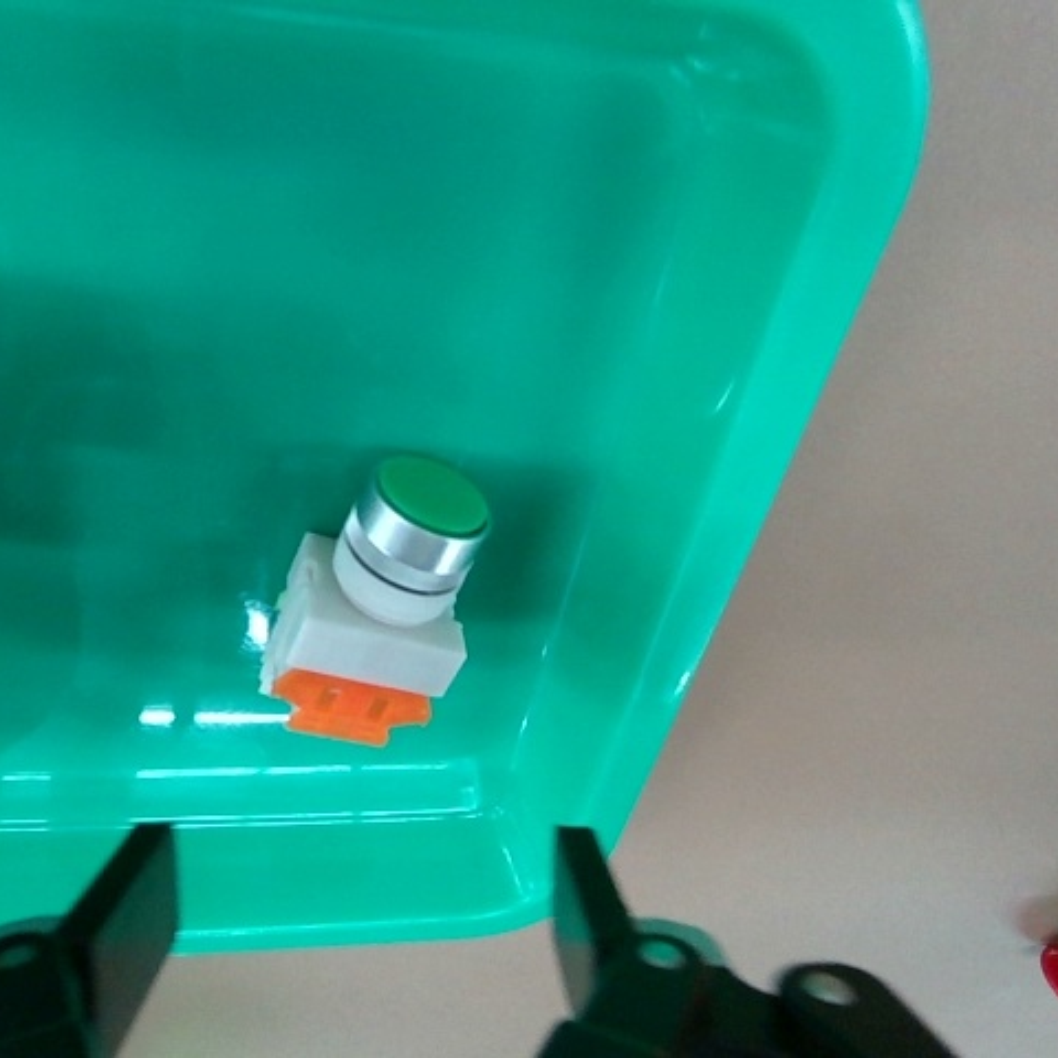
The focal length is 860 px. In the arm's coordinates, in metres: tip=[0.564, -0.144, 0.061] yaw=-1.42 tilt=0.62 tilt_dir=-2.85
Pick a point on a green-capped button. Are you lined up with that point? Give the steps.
Green-capped button: pixel (375, 607)
Where the gripper would land if lowered straight down: (355, 712)
Gap right in the picture ≈ 0.007 m
Gap up in the picture ≈ 0.027 m
Picture right, in the arm's axes = (cos(yaw), sin(yaw)) = (cos(-1.42), sin(-1.42)) = (0.150, -0.989)
Picture up, in the arm's axes = (-sin(yaw), cos(yaw)) = (0.989, 0.150)
Move = gap right * picture right + gap up * picture up = 0.007 * (0.150, -0.989) + 0.027 * (0.989, 0.150) = (0.028, -0.003) m
Target = tip + move = (0.564, -0.144) + (0.028, -0.003) = (0.592, -0.147) m
Length of the move = sqrt(0.028^2 + (-0.003)^2) = 0.028 m
Lined up (within 0.02 m)? 0.028 >= 0.02, so no
